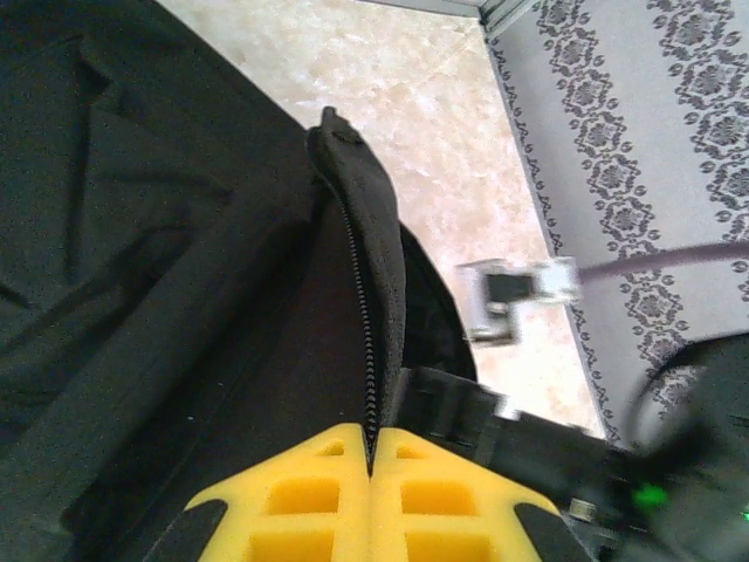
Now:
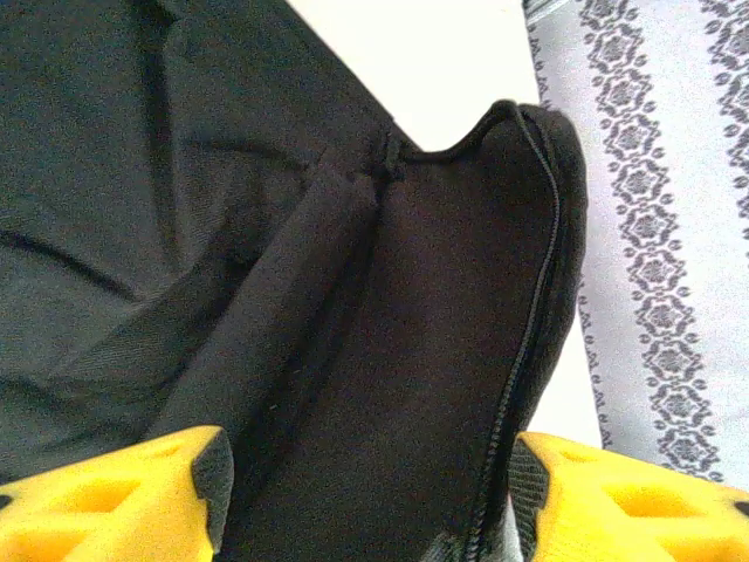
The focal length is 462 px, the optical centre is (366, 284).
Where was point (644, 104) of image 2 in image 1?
[607, 102]
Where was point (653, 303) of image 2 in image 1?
[641, 294]
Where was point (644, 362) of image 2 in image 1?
[640, 353]
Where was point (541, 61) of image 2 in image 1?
[507, 71]
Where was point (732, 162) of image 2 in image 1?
[696, 148]
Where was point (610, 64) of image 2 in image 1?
[571, 67]
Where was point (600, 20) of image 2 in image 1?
[557, 26]
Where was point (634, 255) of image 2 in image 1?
[618, 249]
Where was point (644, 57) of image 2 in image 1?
[601, 57]
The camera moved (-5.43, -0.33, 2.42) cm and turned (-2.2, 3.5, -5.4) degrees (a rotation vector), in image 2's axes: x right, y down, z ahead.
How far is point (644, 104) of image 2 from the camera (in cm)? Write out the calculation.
In image 1: (607, 102)
Lens distortion: small
With the camera's turn undone = (607, 102) rotated by (2.2, -3.5, 5.4) degrees = (592, 109)
Shift in x = 592 - 644 = -52 px
Pixels from centre = 592 - 366 = 226 px
Depth = (focal length × move right - pixels from centre × move ahead) / shift = (462 × (-5.43) - 226 × 2.42) / (-52) = (-2508.66 - 546.92) / (-52) = -3055.58 / (-52) = 58.8 cm
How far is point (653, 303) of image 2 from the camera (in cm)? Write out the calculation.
In image 1: (641, 294)
Lens distortion: small
With the camera's turn undone = (641, 294) rotated by (2.2, -3.5, 5.4) degrees = (603, 300)
Shift in x = 603 - 653 = -50 px
Pixels from centre = 603 - 366 = 237 px
Depth = (focal length × move right - pixels from centre × move ahead) / shift = (462 × (-5.43) - 237 × 2.42) / (-50) = (-2508.66 - 573.54) / (-50) = -3082.2 / (-50) = 61.6 cm
